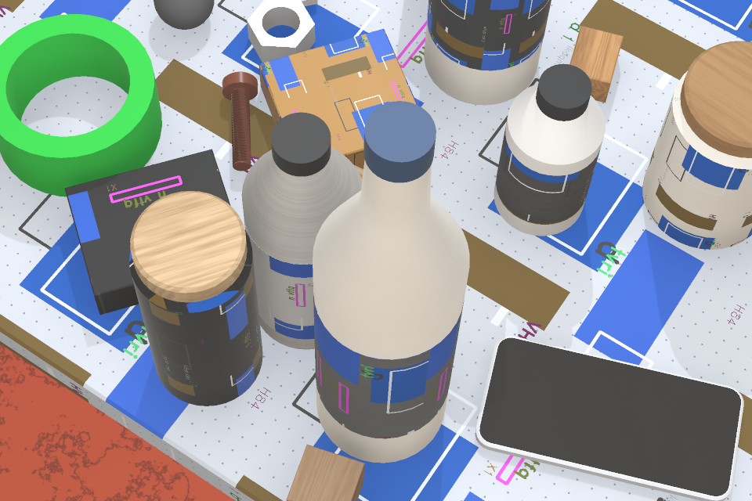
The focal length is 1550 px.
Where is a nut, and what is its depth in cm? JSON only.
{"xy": [276, 17], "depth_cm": 102.5}
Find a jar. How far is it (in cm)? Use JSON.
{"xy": [197, 297], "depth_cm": 77.7}
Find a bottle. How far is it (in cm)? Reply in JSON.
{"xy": [292, 221], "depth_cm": 79.9}
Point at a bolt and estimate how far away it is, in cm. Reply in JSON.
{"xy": [240, 98], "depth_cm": 98.7}
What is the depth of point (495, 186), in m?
0.967
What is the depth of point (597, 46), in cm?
100.2
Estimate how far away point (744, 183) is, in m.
0.883
